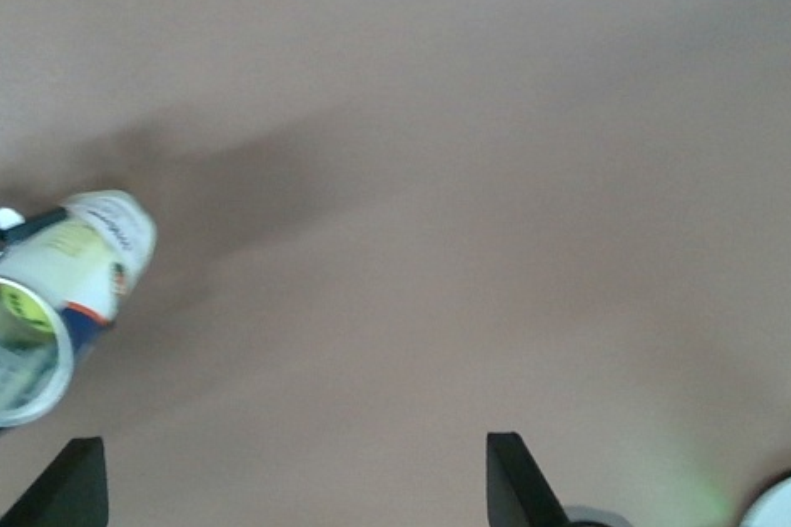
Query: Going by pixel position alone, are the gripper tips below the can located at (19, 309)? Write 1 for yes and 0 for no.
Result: 1
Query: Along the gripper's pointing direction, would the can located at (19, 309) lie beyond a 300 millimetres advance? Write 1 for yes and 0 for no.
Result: 0
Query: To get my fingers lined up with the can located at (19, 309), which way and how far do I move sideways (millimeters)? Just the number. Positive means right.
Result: -152
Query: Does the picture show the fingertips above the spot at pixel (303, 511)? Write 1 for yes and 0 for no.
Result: 1
